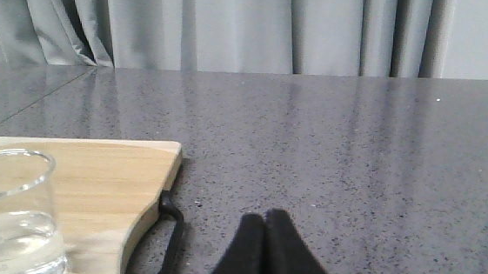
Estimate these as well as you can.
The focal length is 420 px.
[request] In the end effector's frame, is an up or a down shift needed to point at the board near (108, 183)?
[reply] down
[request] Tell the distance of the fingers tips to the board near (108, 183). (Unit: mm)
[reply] 222
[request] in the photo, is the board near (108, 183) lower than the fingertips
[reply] no
